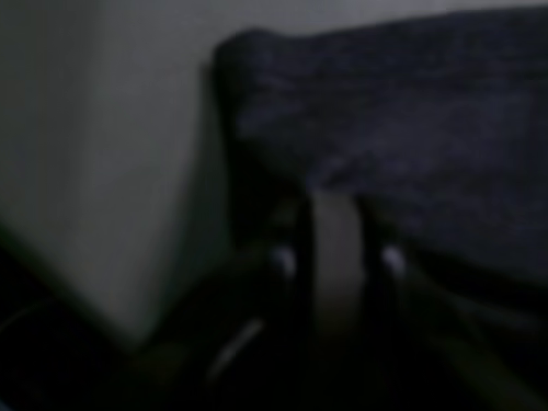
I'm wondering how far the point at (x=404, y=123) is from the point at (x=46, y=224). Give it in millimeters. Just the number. 101
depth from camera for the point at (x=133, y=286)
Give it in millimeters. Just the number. 159
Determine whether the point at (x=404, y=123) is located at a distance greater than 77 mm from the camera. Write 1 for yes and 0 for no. 1
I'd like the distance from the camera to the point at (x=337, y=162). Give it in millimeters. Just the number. 161
